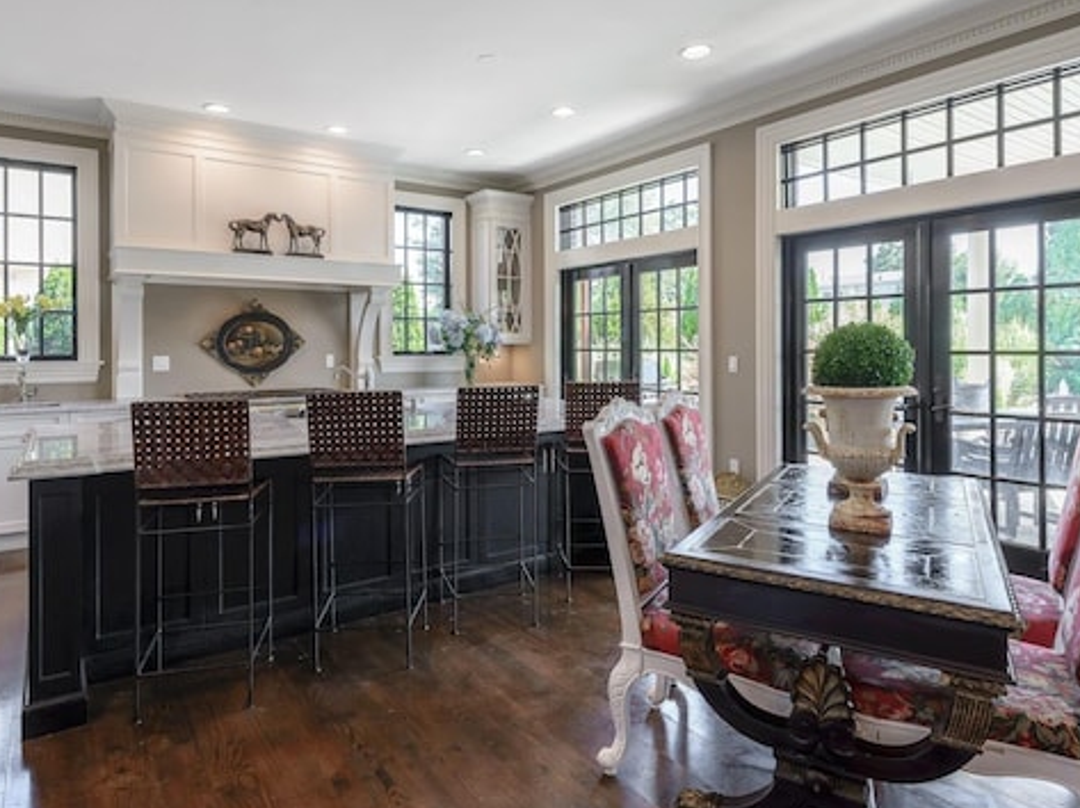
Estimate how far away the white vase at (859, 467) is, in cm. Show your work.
Edges: (861, 387), (861, 534)
Actual size ≈ 38.1 cm
Size in the image = 534 − 387 = 147 px
Focal length ≈ 720 px
Distance = focal length × actual size ÷ size in the image = 720 × 38.1 ÷ 147 = 186.6 cm
